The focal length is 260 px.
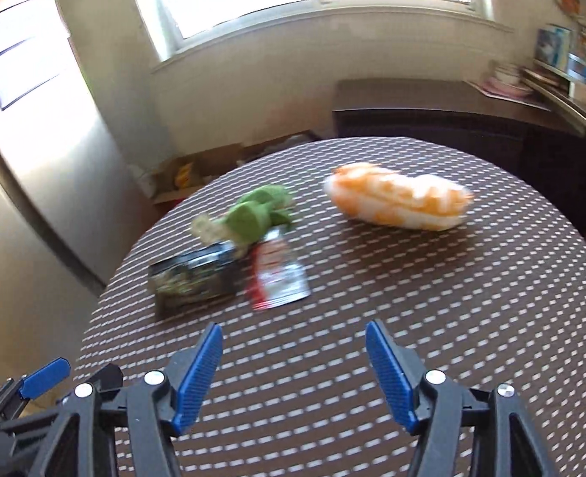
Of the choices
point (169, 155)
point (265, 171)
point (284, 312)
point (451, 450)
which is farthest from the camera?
point (169, 155)

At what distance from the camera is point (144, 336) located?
19.6 centimetres

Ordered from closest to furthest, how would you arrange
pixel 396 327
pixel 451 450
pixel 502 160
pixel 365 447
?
1. pixel 451 450
2. pixel 365 447
3. pixel 396 327
4. pixel 502 160

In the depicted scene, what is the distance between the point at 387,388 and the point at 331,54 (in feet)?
3.565

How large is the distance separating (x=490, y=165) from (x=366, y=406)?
31.4cm

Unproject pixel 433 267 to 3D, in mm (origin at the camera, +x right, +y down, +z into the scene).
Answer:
(110, 21, 183)

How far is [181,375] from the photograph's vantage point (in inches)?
2.87

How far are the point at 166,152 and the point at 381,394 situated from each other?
151.2 centimetres

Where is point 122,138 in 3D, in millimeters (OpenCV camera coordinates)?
(-1003, -617, 1227)

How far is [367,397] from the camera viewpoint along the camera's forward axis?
13.1 cm

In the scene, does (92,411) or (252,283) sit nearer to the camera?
(92,411)

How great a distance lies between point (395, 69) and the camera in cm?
81.3

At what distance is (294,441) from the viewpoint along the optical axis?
0.120m

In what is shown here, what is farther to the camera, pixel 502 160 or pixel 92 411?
pixel 502 160

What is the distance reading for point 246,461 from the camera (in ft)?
0.377

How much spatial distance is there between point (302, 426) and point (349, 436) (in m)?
0.029

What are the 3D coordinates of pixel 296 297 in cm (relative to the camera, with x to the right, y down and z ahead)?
(0.3, 4.4, 19.4)

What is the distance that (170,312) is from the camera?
0.208 m

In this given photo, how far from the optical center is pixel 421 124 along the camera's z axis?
0.586m

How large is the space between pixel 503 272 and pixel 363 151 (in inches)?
8.98

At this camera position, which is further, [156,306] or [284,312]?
[156,306]

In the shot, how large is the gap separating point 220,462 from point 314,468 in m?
0.060

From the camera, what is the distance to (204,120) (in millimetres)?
1134
